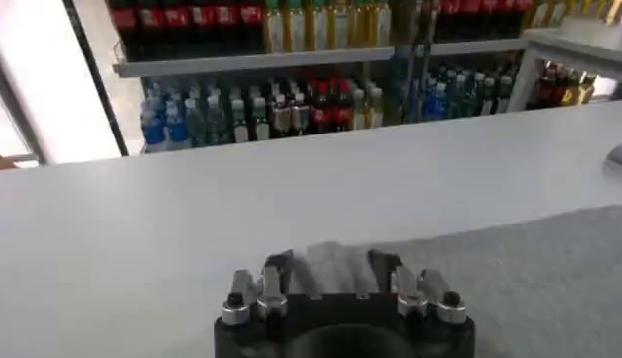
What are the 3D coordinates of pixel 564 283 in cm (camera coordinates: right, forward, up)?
(17.1, 21.6, -7.0)

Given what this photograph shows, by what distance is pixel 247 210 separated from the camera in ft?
0.94

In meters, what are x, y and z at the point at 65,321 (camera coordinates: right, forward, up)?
(-0.149, 0.196, -0.087)

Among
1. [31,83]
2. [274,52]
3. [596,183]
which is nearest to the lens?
[596,183]

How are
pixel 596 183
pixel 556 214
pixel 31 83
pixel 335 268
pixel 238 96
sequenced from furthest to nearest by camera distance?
pixel 31 83 → pixel 238 96 → pixel 596 183 → pixel 556 214 → pixel 335 268

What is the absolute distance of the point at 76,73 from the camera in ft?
5.08

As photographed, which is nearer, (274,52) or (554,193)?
(554,193)

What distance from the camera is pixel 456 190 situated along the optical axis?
1.008 feet

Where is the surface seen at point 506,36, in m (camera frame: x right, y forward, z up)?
(0.727, 1.204, 0.530)

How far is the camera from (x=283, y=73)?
4.318ft

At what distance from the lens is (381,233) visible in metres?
0.26

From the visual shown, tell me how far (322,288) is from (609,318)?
0.17 meters

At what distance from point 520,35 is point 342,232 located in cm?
132.5

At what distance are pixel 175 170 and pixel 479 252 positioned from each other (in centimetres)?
29.4

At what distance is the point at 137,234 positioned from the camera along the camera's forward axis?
26.1 centimetres

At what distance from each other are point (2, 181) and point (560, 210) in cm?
53.0

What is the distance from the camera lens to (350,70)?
135.6 centimetres

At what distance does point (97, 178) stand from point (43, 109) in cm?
170.6

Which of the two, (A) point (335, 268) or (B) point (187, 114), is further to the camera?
(B) point (187, 114)

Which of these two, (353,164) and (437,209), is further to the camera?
(353,164)

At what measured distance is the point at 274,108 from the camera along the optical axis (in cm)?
114.4

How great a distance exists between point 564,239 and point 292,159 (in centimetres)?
25.3

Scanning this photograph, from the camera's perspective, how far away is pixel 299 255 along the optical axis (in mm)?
241
